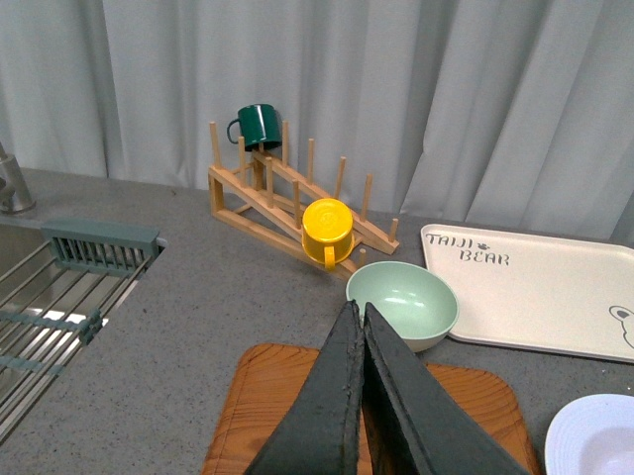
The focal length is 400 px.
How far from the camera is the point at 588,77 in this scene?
0.61 meters

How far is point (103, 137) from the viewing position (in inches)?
31.47

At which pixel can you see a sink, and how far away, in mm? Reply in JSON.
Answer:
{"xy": [50, 308], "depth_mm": 598}

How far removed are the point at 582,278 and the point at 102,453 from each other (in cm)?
69.8

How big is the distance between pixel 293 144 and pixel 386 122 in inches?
6.90

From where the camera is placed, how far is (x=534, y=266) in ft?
2.15

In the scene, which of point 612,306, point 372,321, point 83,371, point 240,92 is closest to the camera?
point 372,321

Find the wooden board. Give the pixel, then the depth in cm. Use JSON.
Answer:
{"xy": [268, 397], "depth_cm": 40.5}

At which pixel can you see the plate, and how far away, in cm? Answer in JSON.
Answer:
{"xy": [594, 435], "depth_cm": 37.8}

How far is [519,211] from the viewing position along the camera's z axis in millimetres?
735

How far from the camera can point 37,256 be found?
68.9cm

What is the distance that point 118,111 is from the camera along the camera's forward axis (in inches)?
29.00

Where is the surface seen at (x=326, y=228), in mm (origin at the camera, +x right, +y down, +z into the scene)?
(13, -20, 524)

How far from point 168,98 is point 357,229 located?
423 mm

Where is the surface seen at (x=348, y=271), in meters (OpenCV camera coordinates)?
(0.046, 0.041, 0.582)

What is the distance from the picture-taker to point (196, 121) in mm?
742

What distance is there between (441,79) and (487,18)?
10.1 cm

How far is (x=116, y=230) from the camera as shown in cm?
66.6

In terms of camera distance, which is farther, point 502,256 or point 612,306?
point 502,256

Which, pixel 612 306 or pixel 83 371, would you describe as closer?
pixel 83 371
